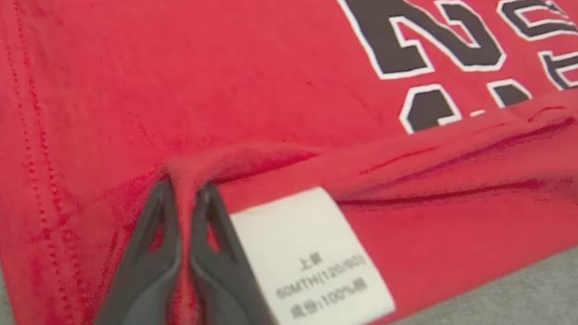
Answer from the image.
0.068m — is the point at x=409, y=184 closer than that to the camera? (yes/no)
no
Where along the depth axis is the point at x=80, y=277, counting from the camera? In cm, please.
It's 10.3cm away.
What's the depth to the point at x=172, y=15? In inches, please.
Depth: 6.2in.
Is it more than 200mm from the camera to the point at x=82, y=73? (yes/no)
no
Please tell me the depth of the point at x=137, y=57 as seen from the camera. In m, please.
Approximately 0.142m.
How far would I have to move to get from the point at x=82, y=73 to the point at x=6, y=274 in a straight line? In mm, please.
Straight line: 63mm.
